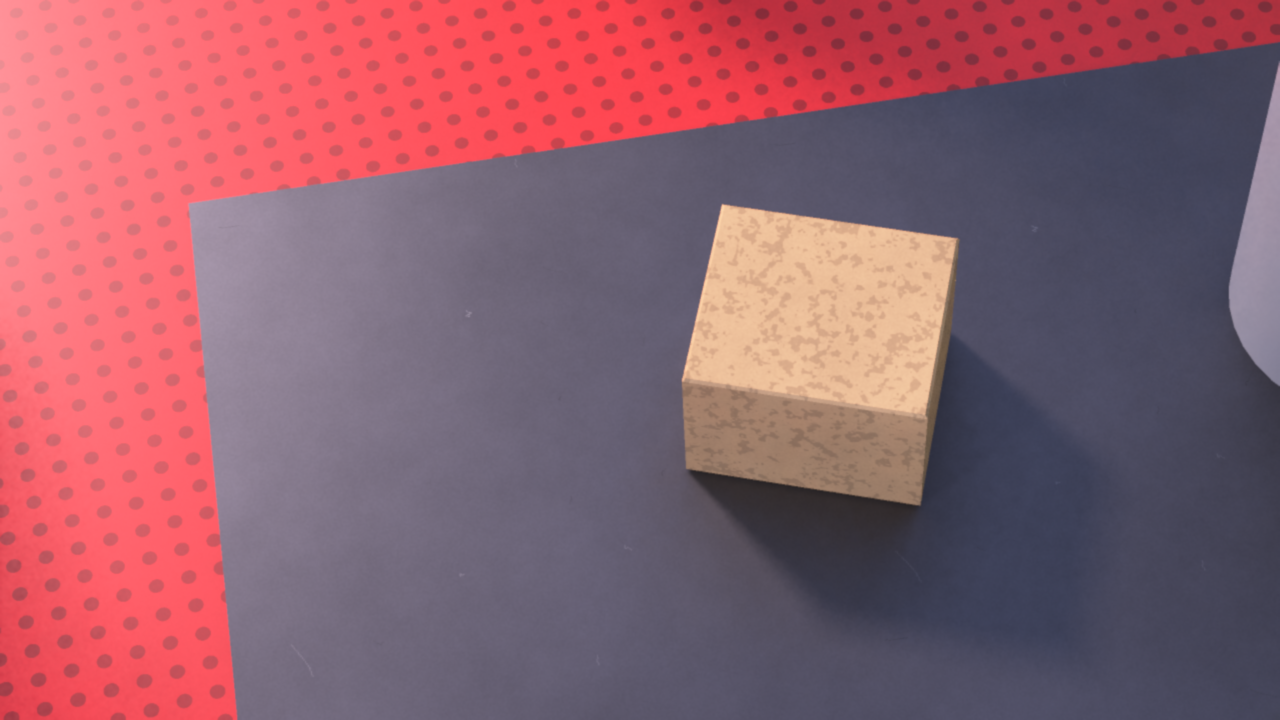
How far into the scene is the surface at 909,267, counting from the camera? Give it in cm. -> Roughly 84.1 centimeters.
What's the camera's distance to the box located at 819,354? Give it in cm. -> Roughly 82.7 centimeters.
Work out how far the surface at 1229,250 is from the camera's viewpoint. Give it in cm. -> Roughly 89.8 centimeters.
Along the viewing direction, how far away is the surface at 990,697? Give it in cm. -> Roughly 82.5 centimeters.
